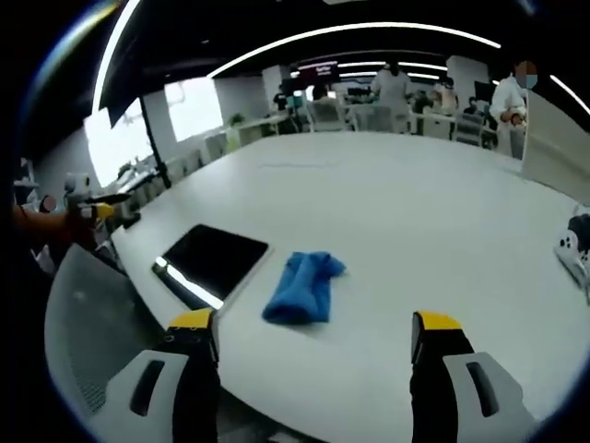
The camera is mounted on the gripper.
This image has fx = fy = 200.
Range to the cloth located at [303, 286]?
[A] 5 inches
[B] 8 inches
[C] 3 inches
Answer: B
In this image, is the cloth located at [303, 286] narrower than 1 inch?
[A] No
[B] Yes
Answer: A
